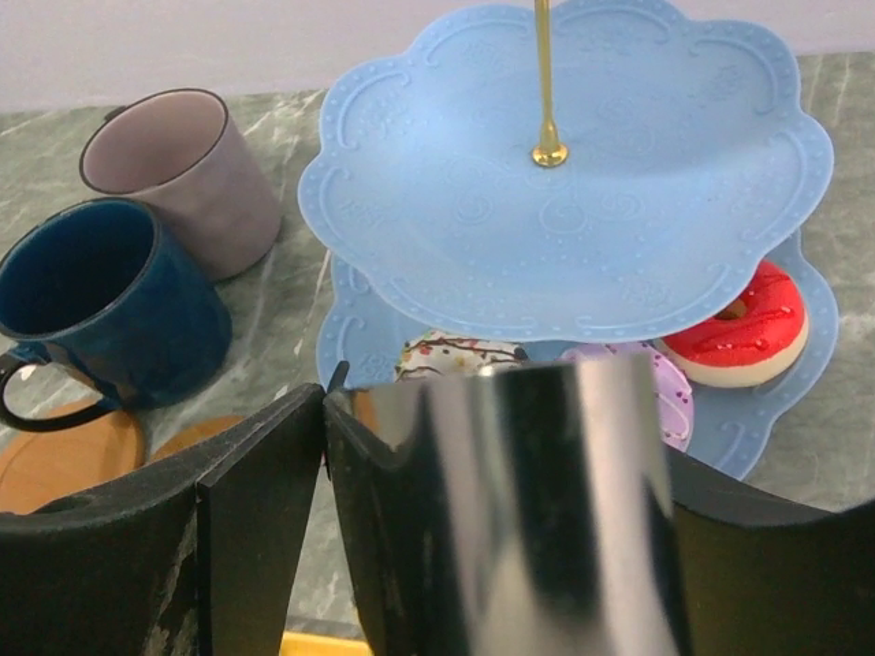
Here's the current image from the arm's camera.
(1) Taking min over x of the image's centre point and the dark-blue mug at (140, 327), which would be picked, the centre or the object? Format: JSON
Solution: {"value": "the object"}
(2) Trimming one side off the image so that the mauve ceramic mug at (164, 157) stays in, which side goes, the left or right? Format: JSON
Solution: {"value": "right"}
